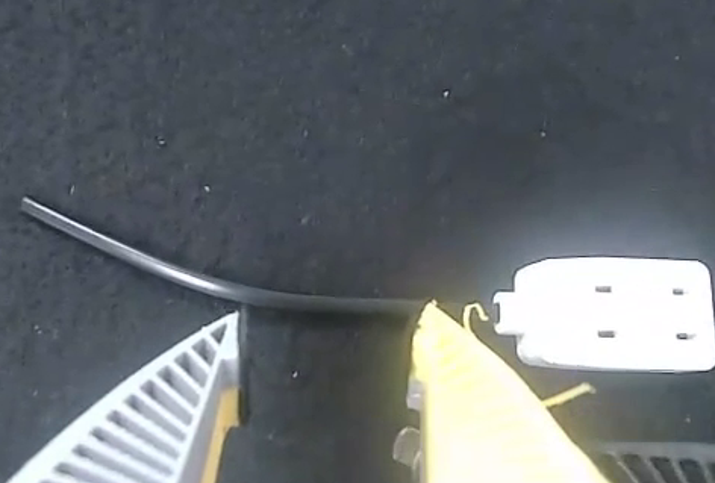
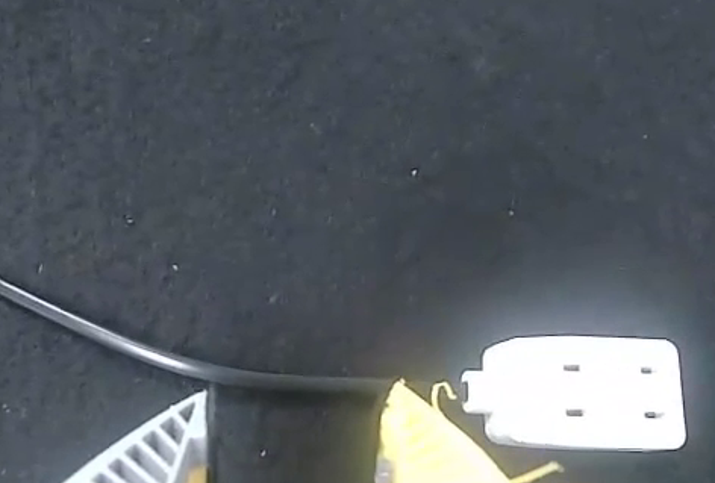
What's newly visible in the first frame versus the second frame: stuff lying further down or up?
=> down
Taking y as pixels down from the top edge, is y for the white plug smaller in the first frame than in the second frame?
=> yes
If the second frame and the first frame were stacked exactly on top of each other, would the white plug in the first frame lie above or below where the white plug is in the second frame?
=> above
